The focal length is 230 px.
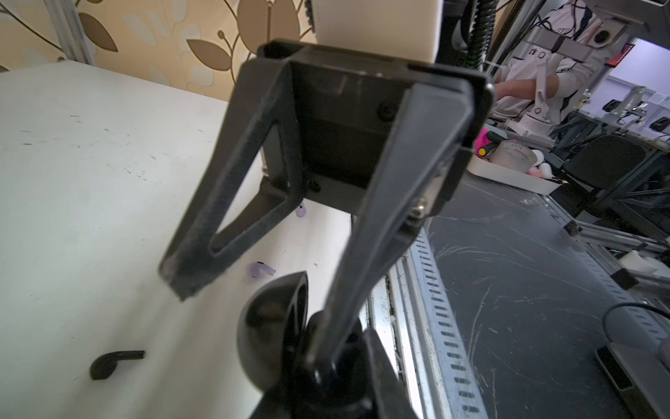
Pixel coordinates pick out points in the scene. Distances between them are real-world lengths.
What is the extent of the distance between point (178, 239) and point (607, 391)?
462 millimetres

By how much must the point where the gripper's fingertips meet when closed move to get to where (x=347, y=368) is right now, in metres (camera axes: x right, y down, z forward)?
(0.004, -0.005, -0.022)

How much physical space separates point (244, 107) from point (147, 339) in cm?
23.4

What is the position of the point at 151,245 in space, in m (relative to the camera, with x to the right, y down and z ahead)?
(-0.214, 0.040, 0.272)

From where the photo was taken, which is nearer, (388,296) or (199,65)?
(388,296)

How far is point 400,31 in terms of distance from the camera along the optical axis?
8.6 centimetres

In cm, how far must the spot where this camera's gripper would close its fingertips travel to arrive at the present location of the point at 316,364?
3.4

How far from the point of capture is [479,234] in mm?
440

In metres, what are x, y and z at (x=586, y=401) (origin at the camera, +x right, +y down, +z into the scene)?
(0.280, 0.200, 0.260)

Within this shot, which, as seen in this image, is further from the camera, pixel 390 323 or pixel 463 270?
pixel 463 270

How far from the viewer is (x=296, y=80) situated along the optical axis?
0.094m

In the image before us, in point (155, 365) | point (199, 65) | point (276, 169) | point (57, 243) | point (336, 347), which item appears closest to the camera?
point (336, 347)

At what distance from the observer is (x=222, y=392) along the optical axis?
19.3 cm

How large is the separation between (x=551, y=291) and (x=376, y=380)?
0.464 metres

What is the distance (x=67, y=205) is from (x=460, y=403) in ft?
1.595

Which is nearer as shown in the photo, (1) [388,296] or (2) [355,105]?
(2) [355,105]

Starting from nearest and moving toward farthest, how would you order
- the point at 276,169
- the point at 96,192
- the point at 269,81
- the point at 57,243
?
the point at 269,81
the point at 276,169
the point at 57,243
the point at 96,192

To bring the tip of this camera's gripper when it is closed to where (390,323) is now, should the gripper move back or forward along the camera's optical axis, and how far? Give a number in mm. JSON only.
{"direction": "forward", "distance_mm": 177}

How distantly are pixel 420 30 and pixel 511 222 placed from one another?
0.547 m

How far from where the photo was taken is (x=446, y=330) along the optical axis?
11.00 inches

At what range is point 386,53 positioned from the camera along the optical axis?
9.3 cm

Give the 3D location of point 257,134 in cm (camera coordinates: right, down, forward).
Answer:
(-2.6, -2.3, 7.7)

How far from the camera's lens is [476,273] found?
36.2 centimetres

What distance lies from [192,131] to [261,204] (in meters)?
0.467

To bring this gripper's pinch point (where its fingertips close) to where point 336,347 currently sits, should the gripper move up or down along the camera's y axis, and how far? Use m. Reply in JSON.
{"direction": "up", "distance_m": 0.019}

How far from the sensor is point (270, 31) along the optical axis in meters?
0.572

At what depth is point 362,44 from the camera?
0.094m
